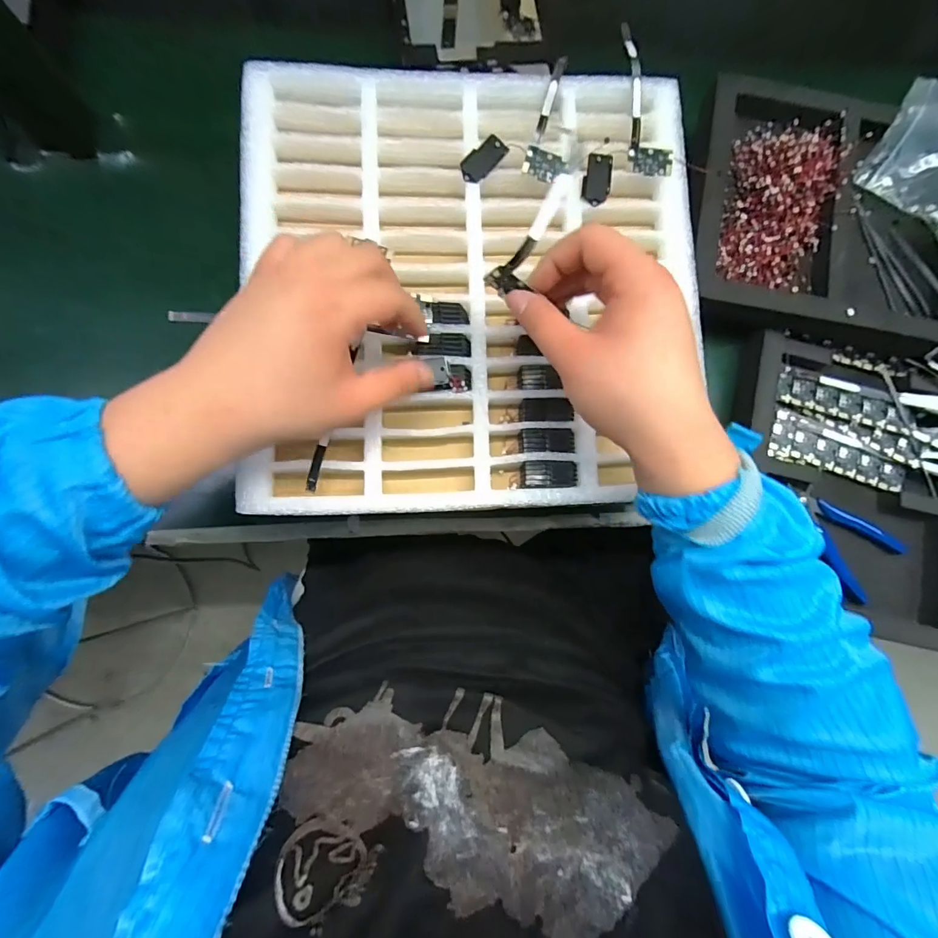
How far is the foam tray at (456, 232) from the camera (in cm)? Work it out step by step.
Opposite edges: (239, 276), (695, 276)
Physical size ≈ 35.1 cm
Size in pixels = 695 - 239 = 456 px
Focal length ≈ 450 px
Depth = focal length * physical size / size in pixels = 450 * 35.1 / 456 = 34.6 cm
